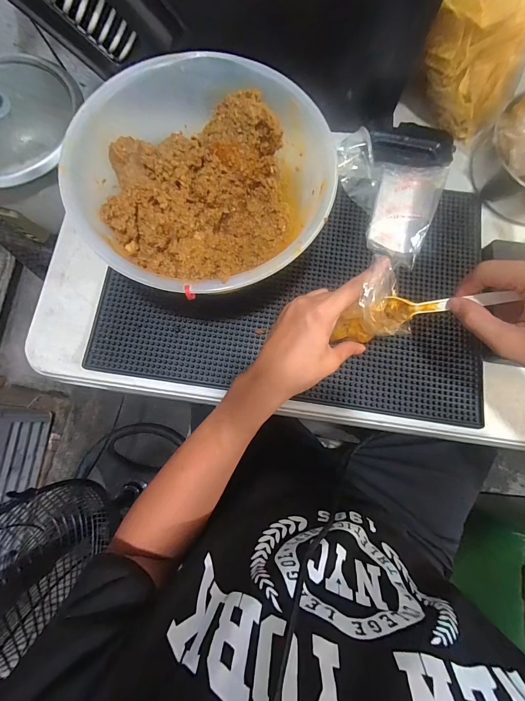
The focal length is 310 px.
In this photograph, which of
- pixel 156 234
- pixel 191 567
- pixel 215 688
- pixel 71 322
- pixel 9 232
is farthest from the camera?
pixel 9 232

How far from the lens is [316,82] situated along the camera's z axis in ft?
1.297

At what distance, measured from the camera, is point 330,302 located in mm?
281

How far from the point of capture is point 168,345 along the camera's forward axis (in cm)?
35.6

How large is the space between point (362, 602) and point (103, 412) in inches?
39.45

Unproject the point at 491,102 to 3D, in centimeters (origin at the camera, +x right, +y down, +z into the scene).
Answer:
(28.1, -30.4, 37.9)

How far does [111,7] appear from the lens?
315mm

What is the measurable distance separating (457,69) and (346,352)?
1.123ft

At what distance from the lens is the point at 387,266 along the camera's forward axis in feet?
0.965

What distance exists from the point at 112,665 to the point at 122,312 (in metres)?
0.301

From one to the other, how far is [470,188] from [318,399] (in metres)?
0.347

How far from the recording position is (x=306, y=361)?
28.6 centimetres

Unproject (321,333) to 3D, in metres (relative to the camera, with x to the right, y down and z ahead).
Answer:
(0.054, -0.015, 0.283)

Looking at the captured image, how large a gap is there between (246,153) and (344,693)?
0.442m

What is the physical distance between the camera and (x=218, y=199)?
1.173 ft

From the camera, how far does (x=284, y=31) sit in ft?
1.176

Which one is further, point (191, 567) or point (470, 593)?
point (470, 593)

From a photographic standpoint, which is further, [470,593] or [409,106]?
[470,593]

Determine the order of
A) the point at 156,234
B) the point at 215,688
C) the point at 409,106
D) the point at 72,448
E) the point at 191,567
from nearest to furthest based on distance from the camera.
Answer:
the point at 215,688 < the point at 191,567 < the point at 156,234 < the point at 409,106 < the point at 72,448

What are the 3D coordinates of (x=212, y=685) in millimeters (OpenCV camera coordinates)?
(-28, 187, 173)

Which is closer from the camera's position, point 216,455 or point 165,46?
point 216,455

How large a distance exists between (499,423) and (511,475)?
0.949 metres

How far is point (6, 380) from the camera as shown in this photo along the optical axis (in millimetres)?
1077
